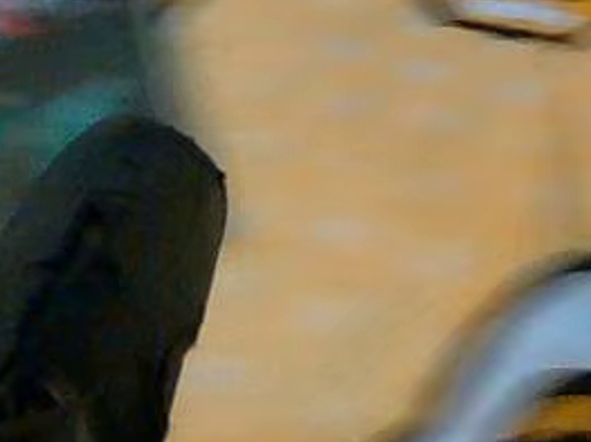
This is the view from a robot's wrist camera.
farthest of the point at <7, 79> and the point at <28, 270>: the point at <7, 79>
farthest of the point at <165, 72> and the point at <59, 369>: the point at <165, 72>
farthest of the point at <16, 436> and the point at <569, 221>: the point at <569, 221>
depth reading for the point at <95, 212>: 8.1cm
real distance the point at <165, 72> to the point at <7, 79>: 4.8cm
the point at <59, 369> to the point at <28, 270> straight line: 0.9cm
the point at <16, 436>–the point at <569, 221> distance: 16.7cm
